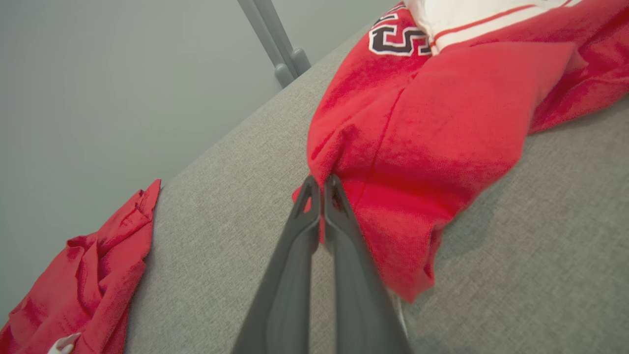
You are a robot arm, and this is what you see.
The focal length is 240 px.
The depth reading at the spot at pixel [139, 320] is 7 in.
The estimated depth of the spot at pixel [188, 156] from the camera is 21 in.
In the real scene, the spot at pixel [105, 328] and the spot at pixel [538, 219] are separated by 11 in, point to point.
